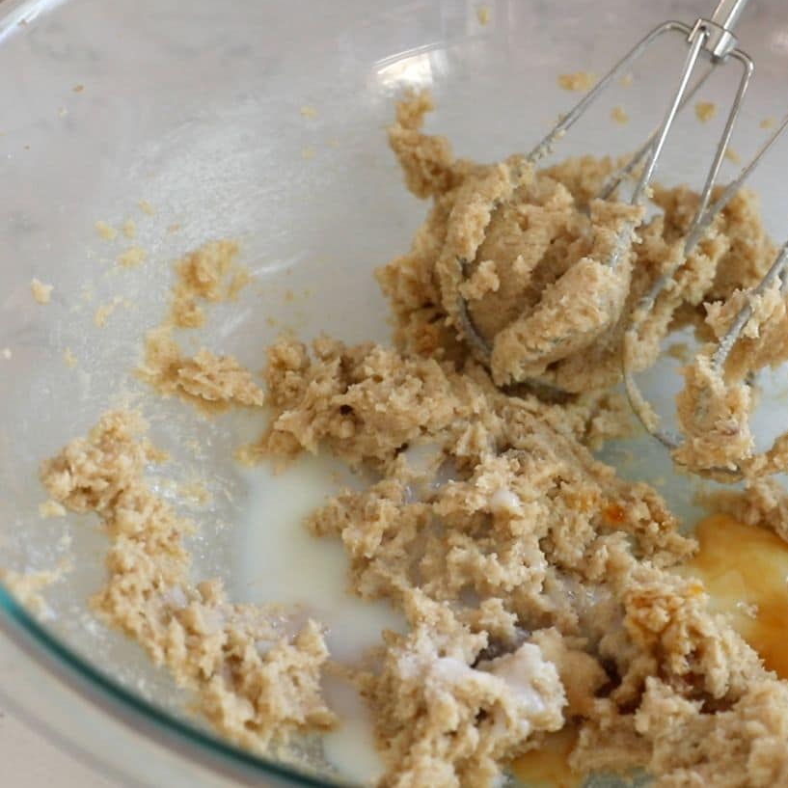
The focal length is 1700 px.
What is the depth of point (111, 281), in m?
0.368
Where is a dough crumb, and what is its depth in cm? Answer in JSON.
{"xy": [184, 610], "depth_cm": 32.1}
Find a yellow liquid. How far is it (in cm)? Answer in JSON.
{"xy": [759, 592], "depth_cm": 36.1}
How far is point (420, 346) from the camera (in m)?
0.383
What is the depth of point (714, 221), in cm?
38.1
